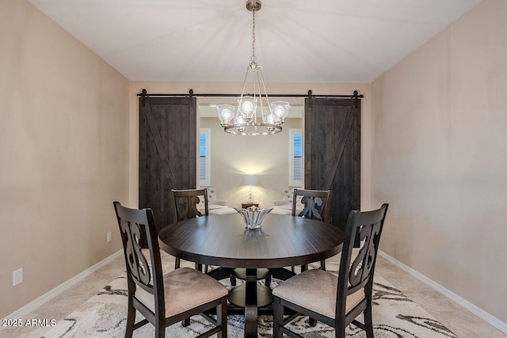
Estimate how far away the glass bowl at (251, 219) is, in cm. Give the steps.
Edge pixels: (234, 209), (273, 209)
Actual size ≈ 30.2 cm
Size in the image = 273 - 234 = 39 px
Focal length ≈ 260 px
Distance from the camera = focal length * actual size / size in the image = 260 * 30.2 / 39 = 201.3 cm
